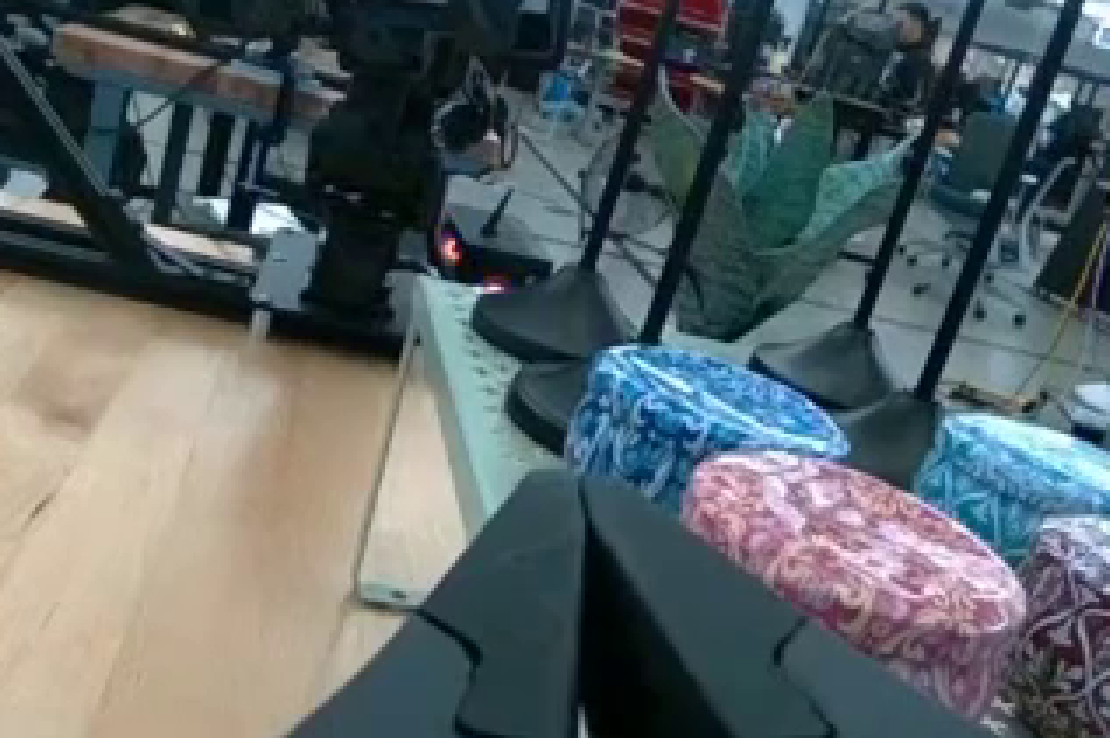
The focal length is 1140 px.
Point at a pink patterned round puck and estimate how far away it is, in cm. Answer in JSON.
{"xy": [828, 533], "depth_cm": 18.4}
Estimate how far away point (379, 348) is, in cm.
74.6
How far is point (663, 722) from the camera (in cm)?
7.4
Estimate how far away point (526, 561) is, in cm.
8.4
